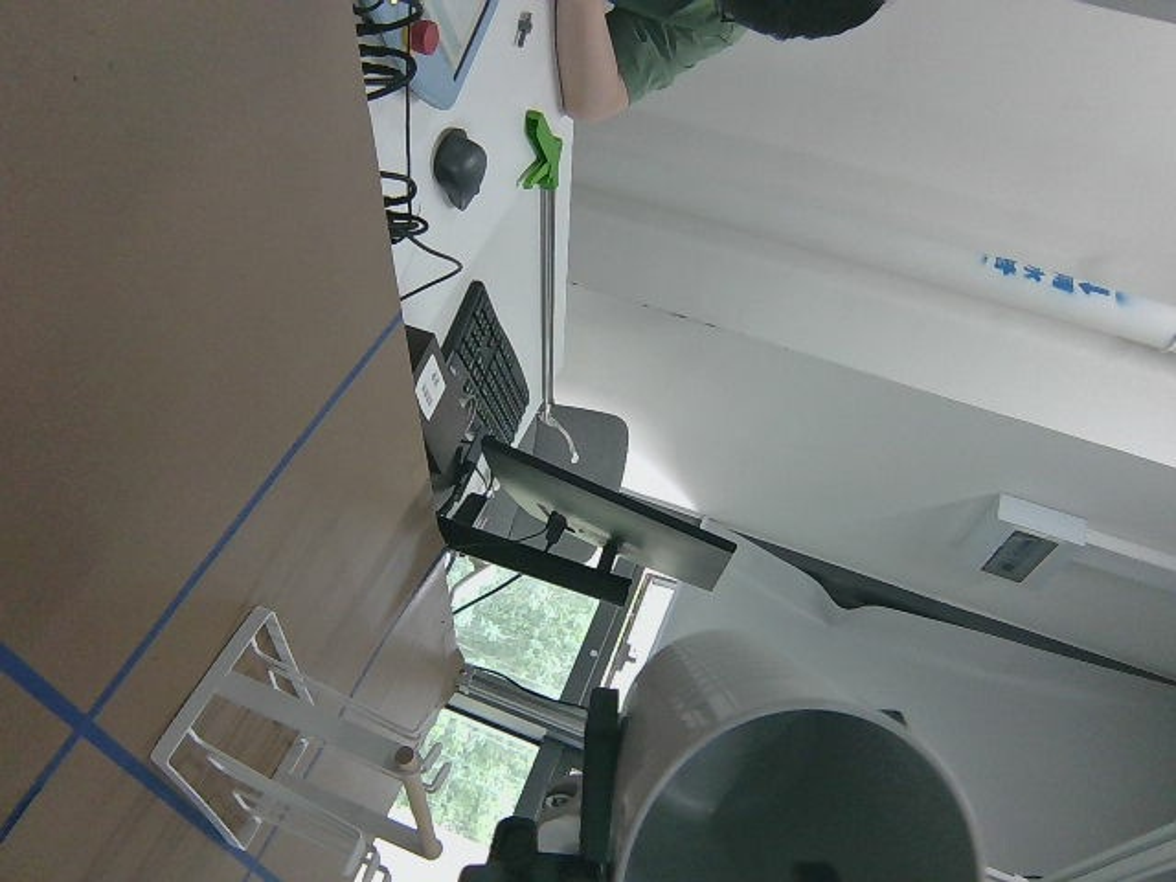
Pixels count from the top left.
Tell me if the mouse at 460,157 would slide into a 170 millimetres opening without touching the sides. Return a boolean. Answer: True
